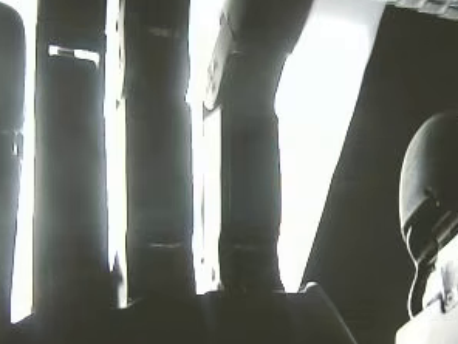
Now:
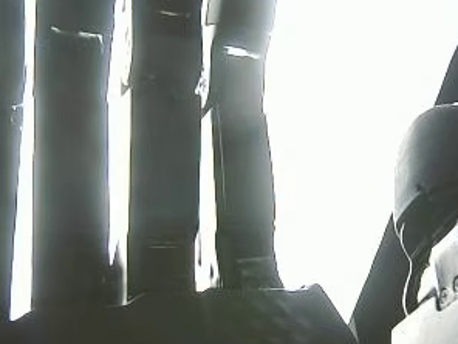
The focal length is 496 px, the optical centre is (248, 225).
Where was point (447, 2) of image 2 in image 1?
[320, 127]
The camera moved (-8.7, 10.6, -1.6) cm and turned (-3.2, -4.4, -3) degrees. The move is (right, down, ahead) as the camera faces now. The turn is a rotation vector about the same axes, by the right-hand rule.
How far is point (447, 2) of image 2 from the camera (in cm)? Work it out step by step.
Same point in image 1: (320, 127)
Lens distortion: too large to triangulate
Estimated depth: about 48.7 cm
